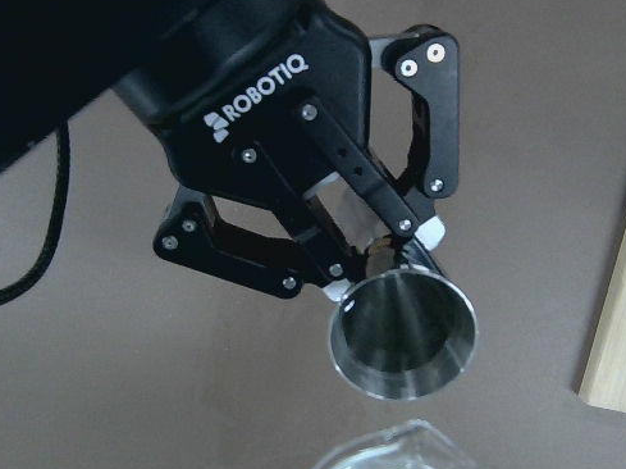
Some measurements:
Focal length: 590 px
How far apart are the point at (316, 209) and the point at (202, 136) in real space, point to point? Answer: Around 0.047m.
Compute the depth of the point at (316, 209) in camera coordinates. Answer: Around 0.211m.
Can you tell how far the point at (540, 71) is from the camera? Answer: Around 0.438m.
What's the camera depth reading for the point at (593, 201)? Answer: Around 0.451m.
Along the viewing direction, how far away is the point at (18, 212)? Answer: Around 0.477m.
Find the real distance, not the image one, between the point at (251, 345) and the point at (593, 201). Answer: Around 0.293m.
Depth of the point at (401, 204) from the viewer? Answer: Around 0.203m.
depth of the point at (251, 345) Answer: Around 0.484m.
